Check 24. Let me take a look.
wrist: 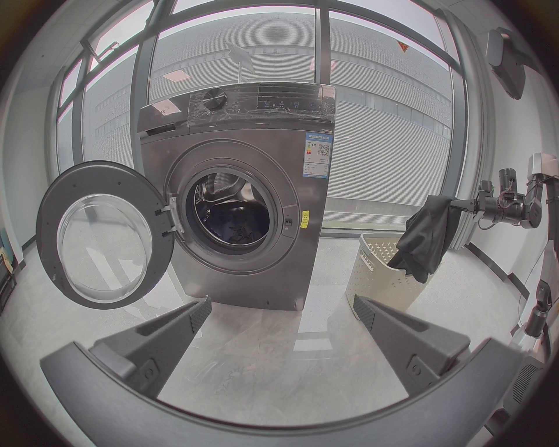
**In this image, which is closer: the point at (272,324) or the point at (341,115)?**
The point at (272,324)

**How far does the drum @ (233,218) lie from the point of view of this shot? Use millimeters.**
~675 mm

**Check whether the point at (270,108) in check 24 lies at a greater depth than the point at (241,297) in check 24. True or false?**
False

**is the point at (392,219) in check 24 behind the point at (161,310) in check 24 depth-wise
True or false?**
True

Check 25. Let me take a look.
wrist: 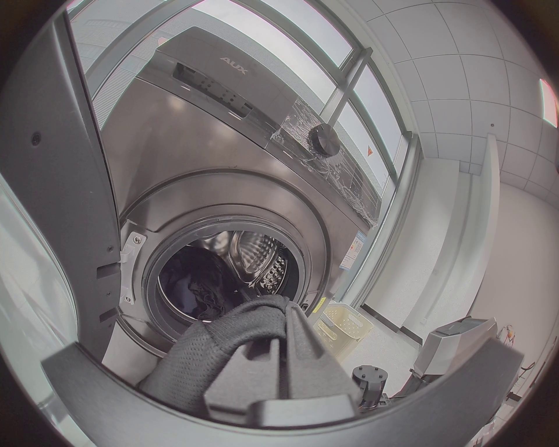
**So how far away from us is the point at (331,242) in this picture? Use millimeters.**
~328 mm

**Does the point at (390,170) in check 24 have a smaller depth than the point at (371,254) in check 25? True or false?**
True

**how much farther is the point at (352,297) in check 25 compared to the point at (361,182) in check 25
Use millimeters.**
~1472 mm

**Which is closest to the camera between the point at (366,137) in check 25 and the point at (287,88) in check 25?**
The point at (287,88) in check 25

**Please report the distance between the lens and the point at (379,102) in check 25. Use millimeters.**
~1339 mm

